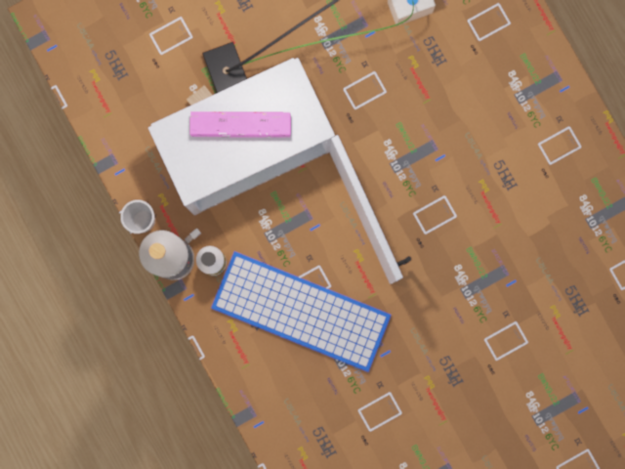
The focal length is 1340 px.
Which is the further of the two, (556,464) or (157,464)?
(157,464)

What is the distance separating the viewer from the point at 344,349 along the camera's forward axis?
282.6 cm

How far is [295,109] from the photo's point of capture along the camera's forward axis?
2.652 m

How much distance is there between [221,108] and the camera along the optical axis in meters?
2.652

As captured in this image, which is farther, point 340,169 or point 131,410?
point 131,410

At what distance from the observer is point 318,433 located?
2827 millimetres

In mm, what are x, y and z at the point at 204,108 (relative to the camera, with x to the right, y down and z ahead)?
(-213, -248, 2652)

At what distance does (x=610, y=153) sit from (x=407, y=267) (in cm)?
49.8

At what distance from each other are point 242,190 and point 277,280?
0.207 meters

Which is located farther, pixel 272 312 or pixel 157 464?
pixel 157 464

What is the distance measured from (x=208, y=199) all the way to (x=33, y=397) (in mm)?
923

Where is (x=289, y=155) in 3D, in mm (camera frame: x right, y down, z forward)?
(-45, -155, 2645)

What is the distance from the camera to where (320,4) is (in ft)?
9.488

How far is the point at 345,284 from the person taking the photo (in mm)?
2849

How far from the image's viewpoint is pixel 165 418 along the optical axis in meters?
3.446

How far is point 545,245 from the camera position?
2855mm

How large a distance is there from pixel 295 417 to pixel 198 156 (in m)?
0.600
